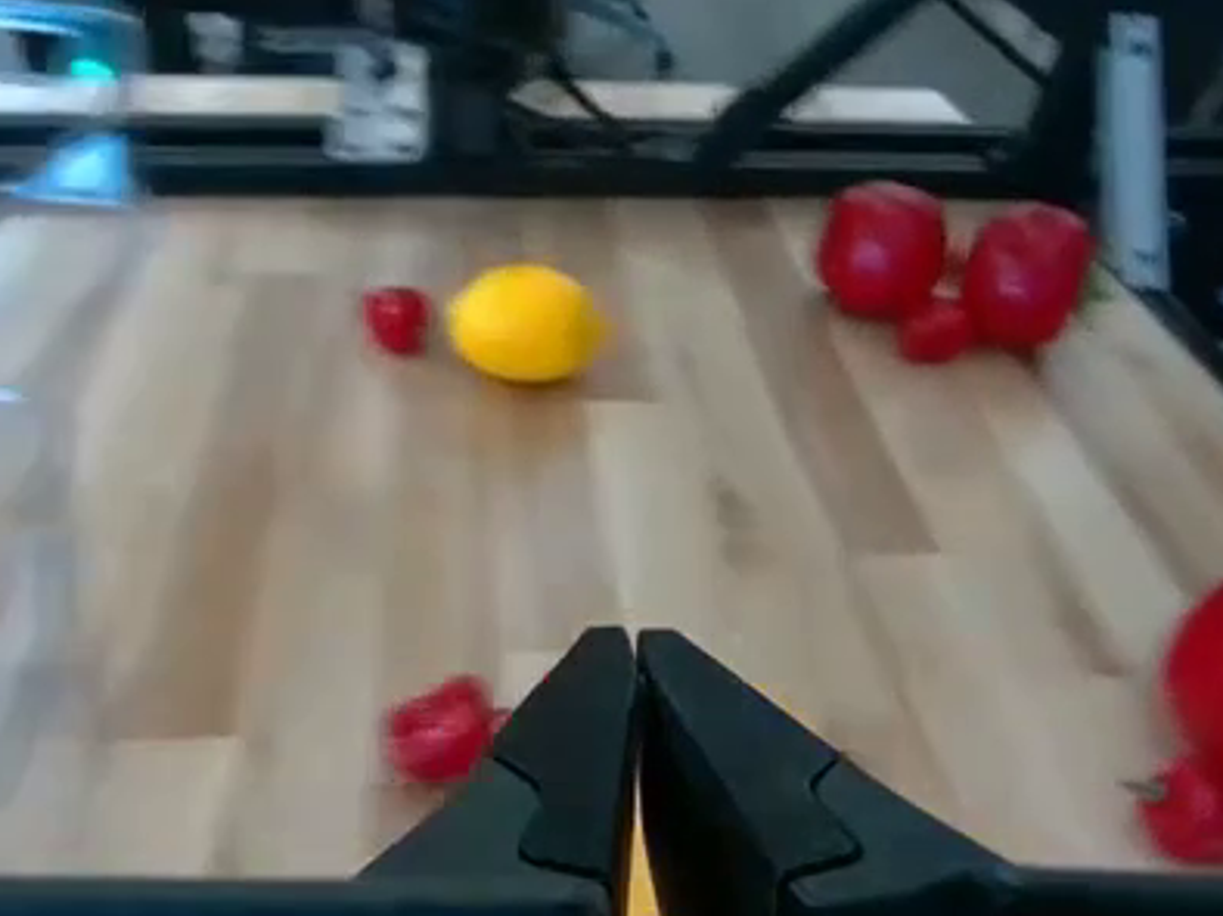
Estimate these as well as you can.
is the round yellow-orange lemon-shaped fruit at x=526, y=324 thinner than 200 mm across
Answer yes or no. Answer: Yes
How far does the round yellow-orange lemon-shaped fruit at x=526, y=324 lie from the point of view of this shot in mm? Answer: 432
